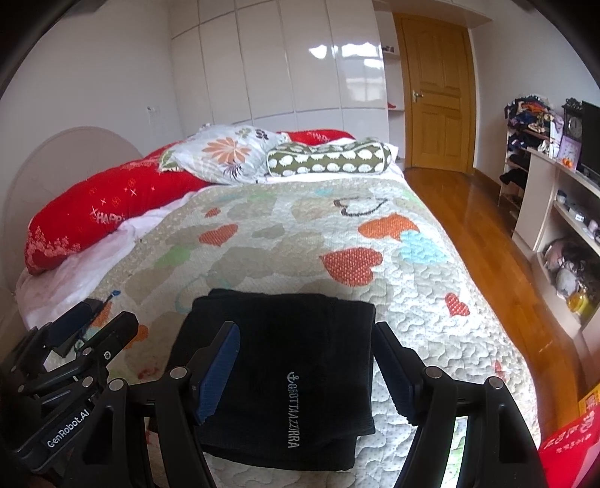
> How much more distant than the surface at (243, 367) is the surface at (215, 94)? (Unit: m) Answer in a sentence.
That's about 1.562m.
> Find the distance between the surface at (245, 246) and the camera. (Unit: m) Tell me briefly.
Around 0.428m.
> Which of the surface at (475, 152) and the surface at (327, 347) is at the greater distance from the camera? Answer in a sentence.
The surface at (475, 152) is deeper.
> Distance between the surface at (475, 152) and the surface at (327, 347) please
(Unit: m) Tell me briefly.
roughly 3.312m
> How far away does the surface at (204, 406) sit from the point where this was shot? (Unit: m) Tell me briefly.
Roughly 0.065m.
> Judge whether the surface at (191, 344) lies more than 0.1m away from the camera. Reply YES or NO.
YES
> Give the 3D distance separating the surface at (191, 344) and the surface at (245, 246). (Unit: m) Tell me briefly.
About 0.254m.
